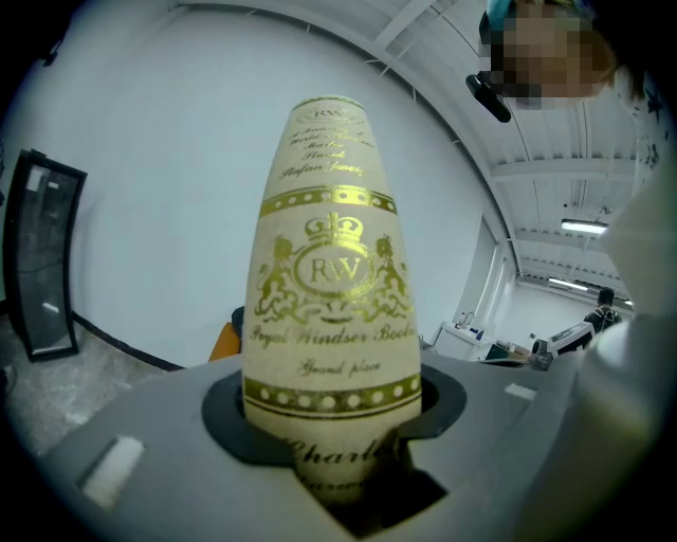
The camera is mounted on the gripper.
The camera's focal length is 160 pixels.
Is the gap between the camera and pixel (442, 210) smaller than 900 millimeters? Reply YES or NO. NO.
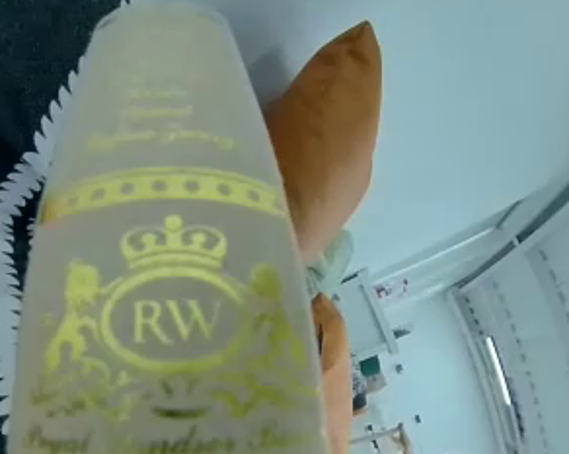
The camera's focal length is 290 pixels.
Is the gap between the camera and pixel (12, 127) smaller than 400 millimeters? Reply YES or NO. YES.
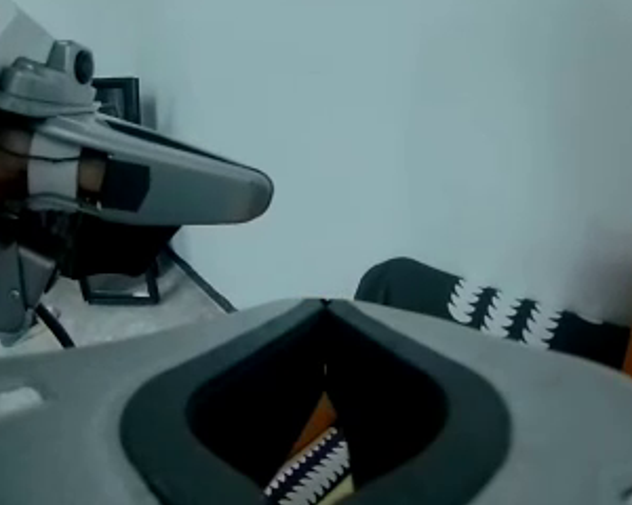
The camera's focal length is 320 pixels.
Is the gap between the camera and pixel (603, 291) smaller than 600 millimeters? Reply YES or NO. YES.
